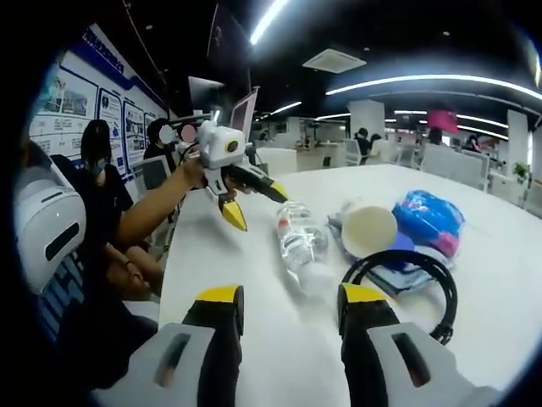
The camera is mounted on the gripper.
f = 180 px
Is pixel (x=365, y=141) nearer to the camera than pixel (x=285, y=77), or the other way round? pixel (x=365, y=141)
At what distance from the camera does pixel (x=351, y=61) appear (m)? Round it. 2.3 meters
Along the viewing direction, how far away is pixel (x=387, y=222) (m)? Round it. 0.2 meters
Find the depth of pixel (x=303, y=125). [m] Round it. 4.9 meters
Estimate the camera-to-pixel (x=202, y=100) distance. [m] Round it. 1.3 meters
